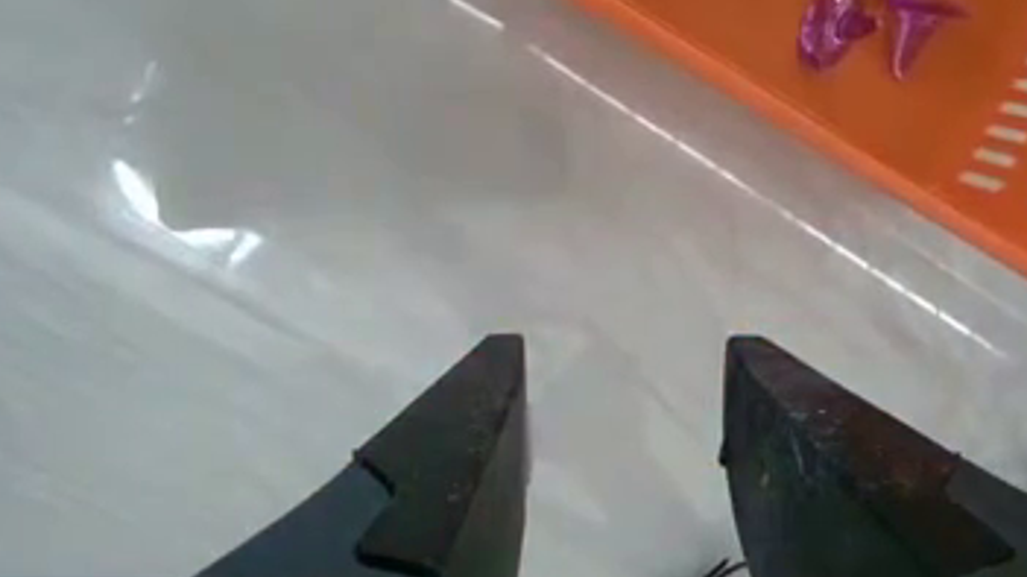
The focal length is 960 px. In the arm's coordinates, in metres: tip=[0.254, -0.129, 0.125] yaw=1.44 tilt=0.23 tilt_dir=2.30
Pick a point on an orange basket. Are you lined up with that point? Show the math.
Orange basket: pixel (797, 71)
Going straight down, the gripper lands at: (518, 207)
Offset right in the picture ≈ 0.072 m
Offset up in the picture ≈ 0.034 m
Picture right, in the arm's axes = (cos(yaw), sin(yaw)) = (cos(1.44), sin(1.44)) = (0.130, 0.991)
Picture up, in the arm's axes = (-sin(yaw), cos(yaw)) = (-0.991, 0.130)
Move = offset right × picture right + offset up × picture up = 0.072 × (0.130, 0.991) + 0.034 × (-0.991, 0.130) = (-0.024, 0.076) m
New position = tip + move = (0.254, -0.129) + (-0.024, 0.076) = (0.230, -0.053) m
Distance to move = √((-0.024)² + 0.076²) = 0.080 m
Lined up (within 0.02 m)? 0.080 ≥ 0.02, so no
